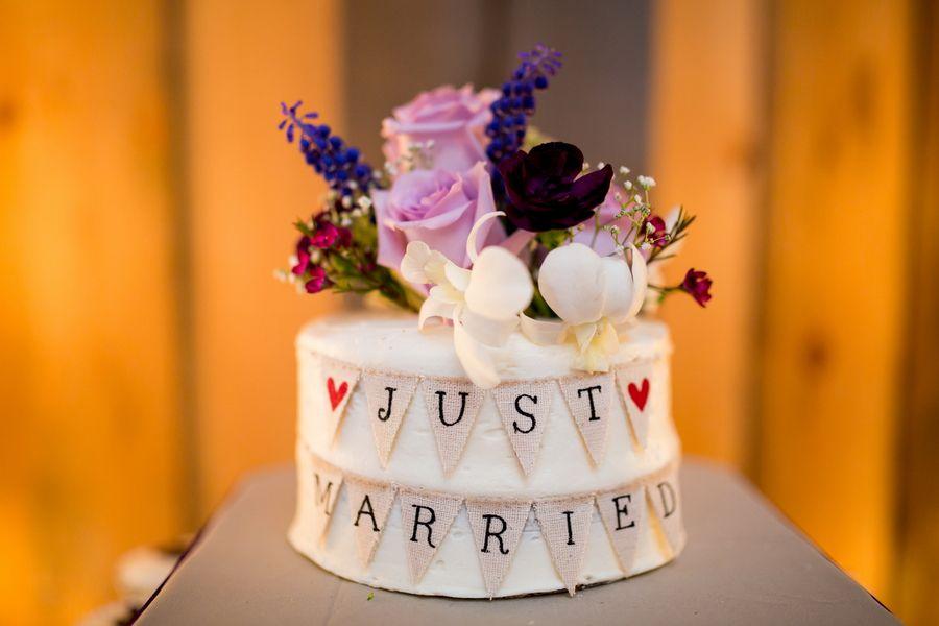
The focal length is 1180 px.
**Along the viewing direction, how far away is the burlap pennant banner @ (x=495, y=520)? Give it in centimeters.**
about 47.1 cm

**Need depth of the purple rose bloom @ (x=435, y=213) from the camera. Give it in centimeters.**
about 48.8 cm

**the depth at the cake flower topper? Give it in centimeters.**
about 48.7 cm

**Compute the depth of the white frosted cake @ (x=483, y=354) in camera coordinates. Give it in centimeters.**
about 45.2 cm

